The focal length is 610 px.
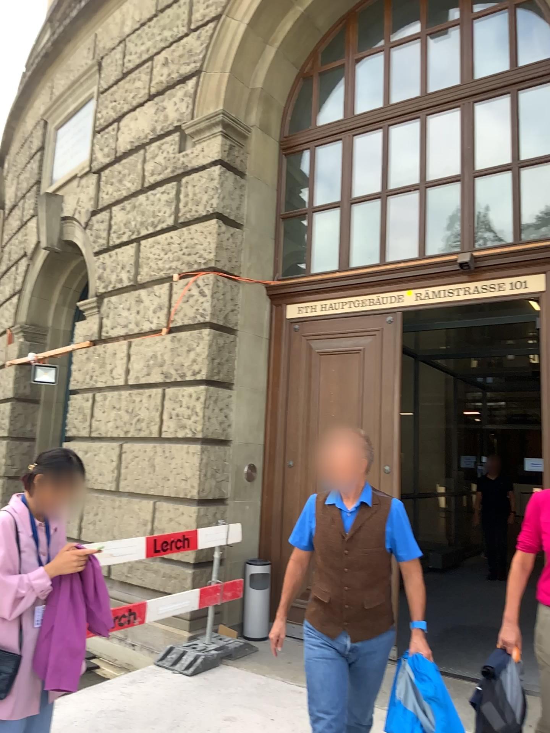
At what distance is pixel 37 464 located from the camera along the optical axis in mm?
2328

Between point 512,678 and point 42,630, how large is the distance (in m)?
1.99

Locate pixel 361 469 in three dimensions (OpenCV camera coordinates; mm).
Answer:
(378, 469, 2719)

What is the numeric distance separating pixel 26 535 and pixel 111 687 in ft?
7.74

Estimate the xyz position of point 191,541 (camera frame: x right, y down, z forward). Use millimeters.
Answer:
(-622, 1307, 4508)

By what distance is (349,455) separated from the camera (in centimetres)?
269

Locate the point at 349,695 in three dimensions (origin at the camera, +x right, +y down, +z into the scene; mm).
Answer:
(311, 1408, 2592)

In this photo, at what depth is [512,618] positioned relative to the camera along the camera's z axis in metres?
2.76

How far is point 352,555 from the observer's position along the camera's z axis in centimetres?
264

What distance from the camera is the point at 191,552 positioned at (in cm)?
450

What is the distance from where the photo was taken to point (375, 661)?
268 cm

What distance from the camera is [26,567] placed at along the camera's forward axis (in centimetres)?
223

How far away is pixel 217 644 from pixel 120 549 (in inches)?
53.4

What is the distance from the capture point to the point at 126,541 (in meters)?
4.17

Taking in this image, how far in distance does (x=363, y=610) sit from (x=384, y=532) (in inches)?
13.4

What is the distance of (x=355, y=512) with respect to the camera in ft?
8.82
